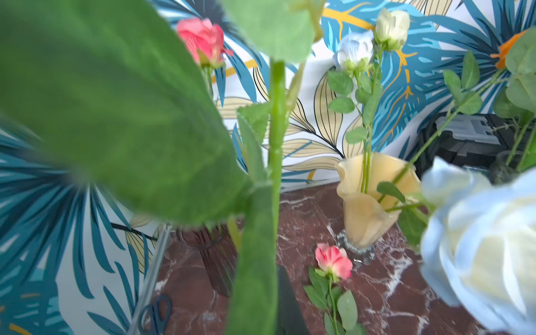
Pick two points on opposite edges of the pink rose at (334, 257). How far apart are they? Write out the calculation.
Physical span ≈ 5.2 cm
Opposite edges: (330, 271), (337, 247)
Span in pixels = √((337 - 330)² + (271 - 247)²) = 25 px
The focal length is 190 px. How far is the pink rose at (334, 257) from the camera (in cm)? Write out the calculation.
Distance from the camera = focal length × physical span / span in pixels = 190 × 5.2 / 25 = 39.5 cm
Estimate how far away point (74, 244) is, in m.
0.358
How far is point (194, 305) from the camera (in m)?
0.425
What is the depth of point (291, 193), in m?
0.632
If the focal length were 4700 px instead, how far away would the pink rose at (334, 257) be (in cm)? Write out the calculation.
Distance from the camera = focal length × physical span / span in pixels = 4700 × 5.2 / 25 = 977.6 cm
